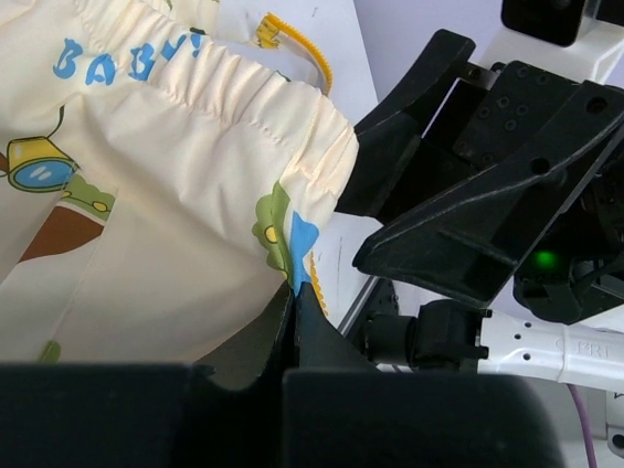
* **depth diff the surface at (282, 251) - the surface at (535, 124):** -3.4 cm
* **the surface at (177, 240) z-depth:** 15.7 cm
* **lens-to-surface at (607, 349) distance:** 41.5 cm
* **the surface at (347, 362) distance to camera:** 8.1 cm
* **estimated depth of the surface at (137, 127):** 15.2 cm
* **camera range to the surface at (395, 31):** 60.5 cm
